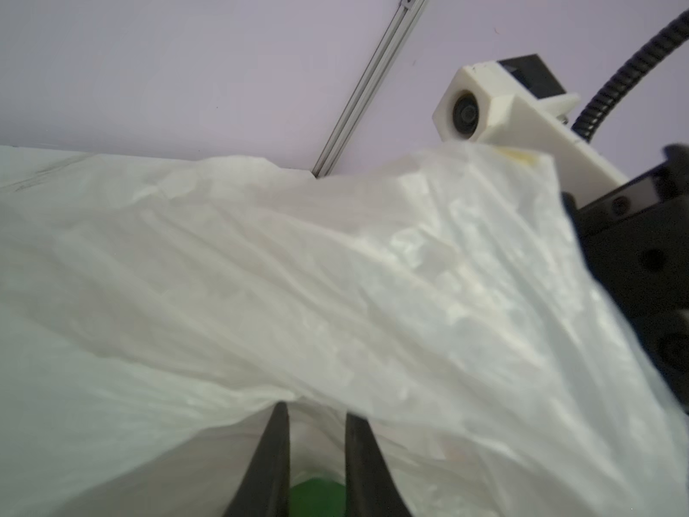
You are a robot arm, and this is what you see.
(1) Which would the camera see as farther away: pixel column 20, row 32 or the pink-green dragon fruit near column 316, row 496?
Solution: Looks like pixel column 20, row 32.
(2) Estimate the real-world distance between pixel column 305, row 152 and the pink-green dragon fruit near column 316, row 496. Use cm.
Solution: It comes to 66.7 cm.
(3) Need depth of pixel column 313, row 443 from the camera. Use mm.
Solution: It's about 73 mm away.
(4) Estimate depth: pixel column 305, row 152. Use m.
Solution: The camera is 0.662 m from pixel column 305, row 152.
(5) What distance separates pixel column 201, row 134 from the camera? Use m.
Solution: Estimated at 0.465 m.
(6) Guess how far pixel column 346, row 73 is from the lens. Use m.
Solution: 0.577 m, roughly.
